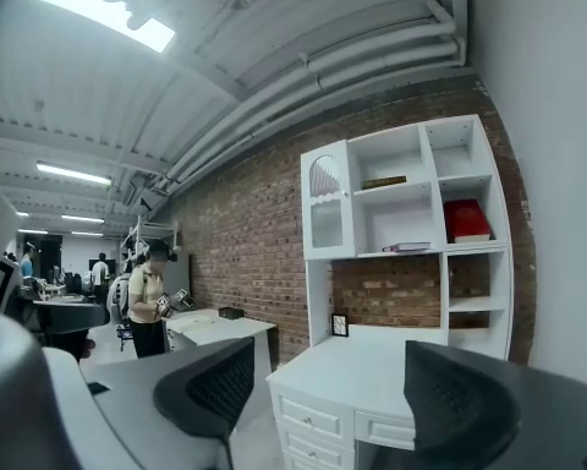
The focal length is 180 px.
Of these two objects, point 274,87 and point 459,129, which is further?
point 274,87

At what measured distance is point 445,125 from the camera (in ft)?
2.198

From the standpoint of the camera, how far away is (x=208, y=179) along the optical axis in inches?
98.89

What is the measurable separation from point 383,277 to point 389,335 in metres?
0.362

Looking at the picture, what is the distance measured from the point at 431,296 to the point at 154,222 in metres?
5.256

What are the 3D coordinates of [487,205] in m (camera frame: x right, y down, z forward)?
(0.897, -0.170, 0.592)

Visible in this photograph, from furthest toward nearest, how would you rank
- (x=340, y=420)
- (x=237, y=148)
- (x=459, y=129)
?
(x=237, y=148), (x=459, y=129), (x=340, y=420)

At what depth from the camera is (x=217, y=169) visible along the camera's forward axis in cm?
240.5

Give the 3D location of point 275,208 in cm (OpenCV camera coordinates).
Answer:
(-15.8, -23.2, 164.9)

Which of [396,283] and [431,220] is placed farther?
[396,283]

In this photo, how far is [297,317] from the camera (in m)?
1.389

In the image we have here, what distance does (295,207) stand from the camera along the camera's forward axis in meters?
1.519

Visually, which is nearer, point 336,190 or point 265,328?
point 336,190

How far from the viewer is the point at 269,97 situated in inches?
51.88

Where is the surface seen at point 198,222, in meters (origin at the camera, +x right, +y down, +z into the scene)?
(-1.318, -0.191, 2.521)

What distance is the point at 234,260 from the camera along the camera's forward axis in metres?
1.929

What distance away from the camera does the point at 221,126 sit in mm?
1619

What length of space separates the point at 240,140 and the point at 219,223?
94.9 centimetres

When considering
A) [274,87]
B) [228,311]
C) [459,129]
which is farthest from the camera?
[228,311]

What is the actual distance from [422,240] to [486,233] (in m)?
0.348

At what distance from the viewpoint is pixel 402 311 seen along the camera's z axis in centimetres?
93.6

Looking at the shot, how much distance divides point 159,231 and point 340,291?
3.155 m

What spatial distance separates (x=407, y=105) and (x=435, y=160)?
0.538 metres
